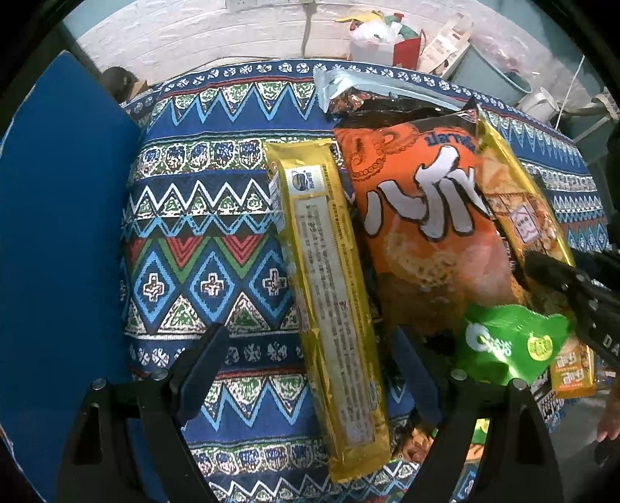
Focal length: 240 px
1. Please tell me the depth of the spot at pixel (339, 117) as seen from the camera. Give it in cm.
15.0 cm
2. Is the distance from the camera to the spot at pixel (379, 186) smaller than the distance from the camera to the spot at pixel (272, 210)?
yes
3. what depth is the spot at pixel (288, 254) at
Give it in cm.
12.2 cm
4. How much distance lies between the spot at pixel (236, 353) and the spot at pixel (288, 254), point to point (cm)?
6.5 cm
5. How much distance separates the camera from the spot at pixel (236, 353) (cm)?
12.6 cm
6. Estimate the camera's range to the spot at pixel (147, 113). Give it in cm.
13.7 cm
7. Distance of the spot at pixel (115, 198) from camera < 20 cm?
yes
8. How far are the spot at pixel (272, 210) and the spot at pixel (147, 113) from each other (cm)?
14.9 cm
